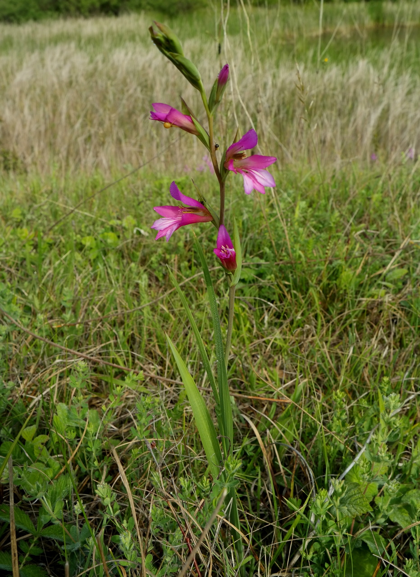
**is the unopened flower bud @ column 175, row 53 thinner than 0.03 metres across**
yes

**If you measured the gladiolus plant with a tape, what would you get along its longest side? Round it.**
0.46 metres

**Before I go further, how long is the unopened flower bud @ column 175, row 53? Round it.**
0.07 metres

